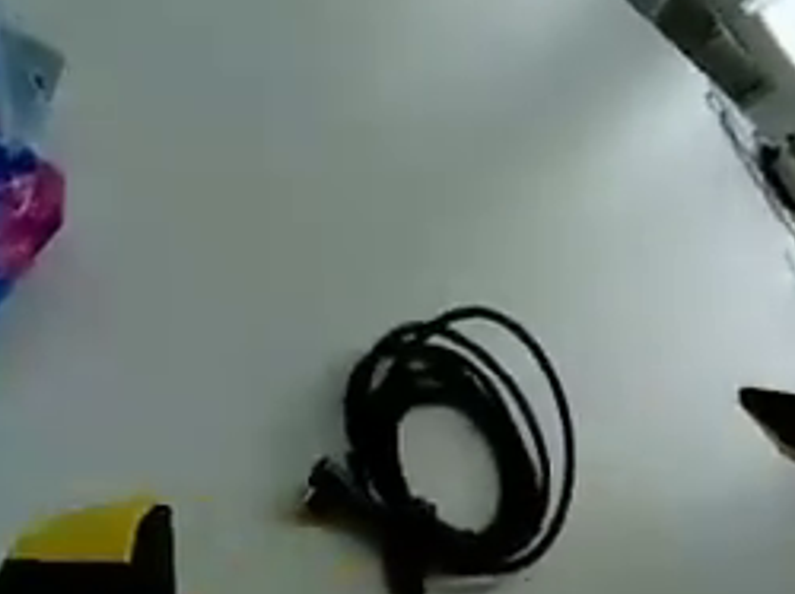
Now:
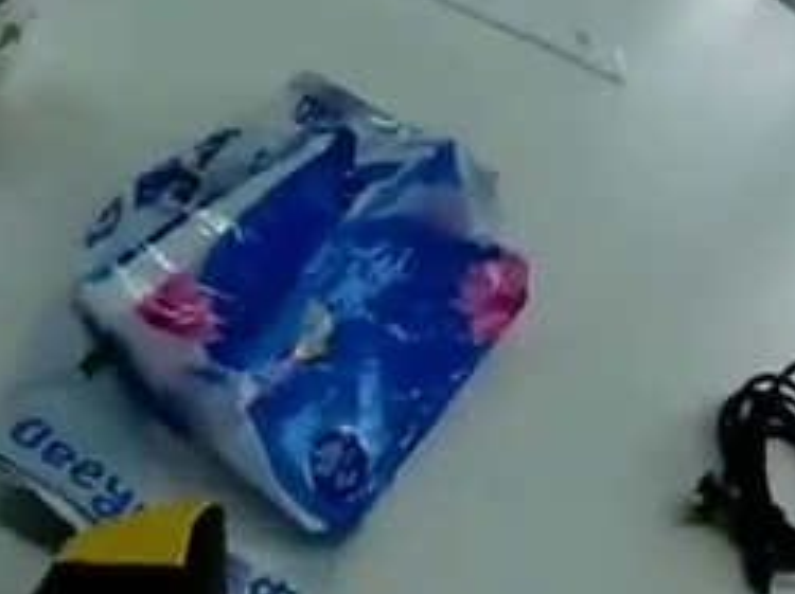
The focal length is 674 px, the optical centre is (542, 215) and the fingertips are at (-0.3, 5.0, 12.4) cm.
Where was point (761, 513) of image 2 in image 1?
[402, 507]
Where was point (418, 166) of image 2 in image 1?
out of view
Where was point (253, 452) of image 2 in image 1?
out of view
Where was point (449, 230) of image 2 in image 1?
out of view
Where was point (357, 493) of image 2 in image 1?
out of view
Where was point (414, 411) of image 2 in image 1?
out of view
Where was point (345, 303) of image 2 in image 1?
out of view
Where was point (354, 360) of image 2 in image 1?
out of view
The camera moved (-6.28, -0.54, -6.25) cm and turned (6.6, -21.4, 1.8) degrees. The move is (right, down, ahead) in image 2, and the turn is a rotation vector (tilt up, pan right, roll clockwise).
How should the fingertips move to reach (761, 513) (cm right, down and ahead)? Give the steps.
In image 1: (402, 507)
Lens distortion: too large to triangulate
Depth by eye ≈ 26.1 cm
Right of the camera ≈ 9.5 cm
Down from the camera ≈ 12.9 cm
From the fingertips = (right, down, depth) − fingertips = (9.5, 12.9, 26.1) − (-0.3, 5.0, 12.4) = (9.8, 7.9, 13.7) cm
Would closing now pinch that exact spot? no
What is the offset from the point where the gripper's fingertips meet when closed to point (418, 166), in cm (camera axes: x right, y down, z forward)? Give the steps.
In image 1: out of view, so can't triangulate
Depth by eye ≈ 23.7 cm
Right of the camera = (x − centre x) × depth / focal length = (418 − 542) × 23.7 / 674 = -4.4 cm
Down from the camera = (y − centre y) × depth / focal length = (166 − 215) × 23.7 / 674 = -1.7 cm
From the fingertips = (right, down, depth) − fingertips = (-4.4, -1.7, 23.7) − (-0.3, 5.0, 12.4) = (-4.1, -6.7, 11.3) cm
Would closing now pinch that exact spot? no
